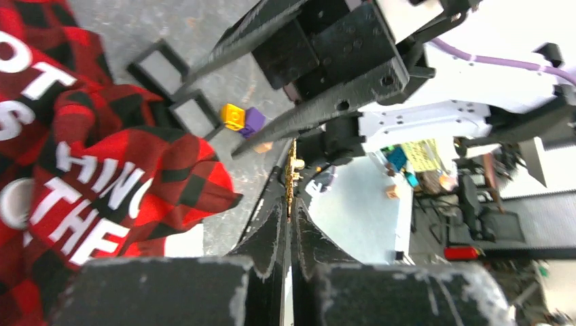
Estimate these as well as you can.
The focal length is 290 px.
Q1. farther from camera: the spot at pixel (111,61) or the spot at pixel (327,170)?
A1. the spot at pixel (327,170)

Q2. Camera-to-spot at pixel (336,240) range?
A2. 25.5 inches

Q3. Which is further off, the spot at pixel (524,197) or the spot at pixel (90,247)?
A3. the spot at pixel (524,197)

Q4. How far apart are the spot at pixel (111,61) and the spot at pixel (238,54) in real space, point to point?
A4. 10.3 inches

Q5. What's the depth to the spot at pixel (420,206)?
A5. 142.7 inches

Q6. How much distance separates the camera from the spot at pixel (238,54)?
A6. 7.7 inches

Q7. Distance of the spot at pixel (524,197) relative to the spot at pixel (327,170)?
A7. 163.5 inches

